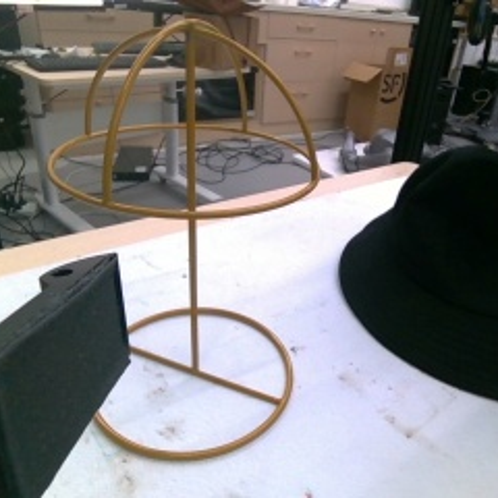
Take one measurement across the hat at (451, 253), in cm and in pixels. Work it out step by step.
True size ≈ 21.4 cm
Edges: (440, 153), (468, 390)
Size in pixels = √((468 - 440)² + (390 - 153)²) = 239 px
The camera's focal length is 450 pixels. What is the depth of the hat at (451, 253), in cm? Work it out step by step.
Depth = focal length × true size / size in pixels = 450 × 21.4 / 239 = 40.3 cm
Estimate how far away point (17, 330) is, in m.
0.063
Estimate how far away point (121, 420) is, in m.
0.320
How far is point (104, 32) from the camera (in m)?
2.278
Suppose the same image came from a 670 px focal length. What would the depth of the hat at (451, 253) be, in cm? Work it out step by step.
Depth = focal length × true size / size in pixels = 670 × 21.4 / 239 = 60.0 cm
